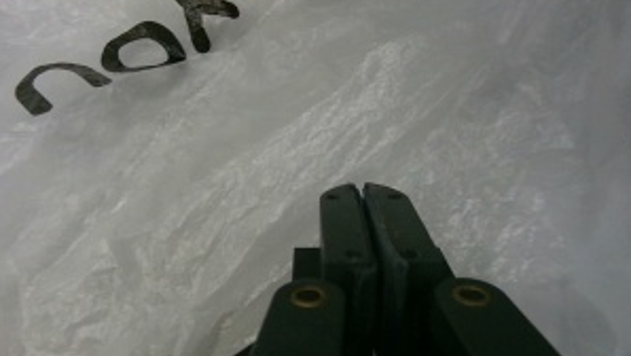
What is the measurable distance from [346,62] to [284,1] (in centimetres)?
3.8

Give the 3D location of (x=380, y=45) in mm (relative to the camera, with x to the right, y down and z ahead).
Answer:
(21, -44, 152)

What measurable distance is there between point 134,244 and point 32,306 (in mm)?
30

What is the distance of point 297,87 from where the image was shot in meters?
0.146

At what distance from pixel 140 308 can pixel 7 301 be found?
3.8cm

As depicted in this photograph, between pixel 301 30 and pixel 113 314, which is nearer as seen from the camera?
pixel 113 314

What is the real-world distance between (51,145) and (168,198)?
0.161 feet

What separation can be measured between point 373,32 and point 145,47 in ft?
0.265

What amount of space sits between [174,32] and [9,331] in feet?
0.352

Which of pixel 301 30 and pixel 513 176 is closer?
pixel 513 176

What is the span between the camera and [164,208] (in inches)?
5.15

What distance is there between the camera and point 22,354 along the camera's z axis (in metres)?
0.113

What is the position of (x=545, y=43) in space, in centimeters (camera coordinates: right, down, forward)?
(7.3, -4.3, 14.6)

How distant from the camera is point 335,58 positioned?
0.498 ft

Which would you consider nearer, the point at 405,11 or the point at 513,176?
the point at 513,176

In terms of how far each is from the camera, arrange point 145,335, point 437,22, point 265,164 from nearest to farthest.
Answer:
1. point 145,335
2. point 265,164
3. point 437,22

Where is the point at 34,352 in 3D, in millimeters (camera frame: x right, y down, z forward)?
(-69, 43, 113)

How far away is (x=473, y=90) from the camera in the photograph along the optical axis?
0.142 meters

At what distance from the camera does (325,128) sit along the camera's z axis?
0.446 feet

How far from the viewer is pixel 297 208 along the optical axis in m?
0.125

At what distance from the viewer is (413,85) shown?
14.1 cm

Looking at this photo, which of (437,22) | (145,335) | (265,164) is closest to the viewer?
(145,335)

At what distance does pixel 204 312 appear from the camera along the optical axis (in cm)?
11.2
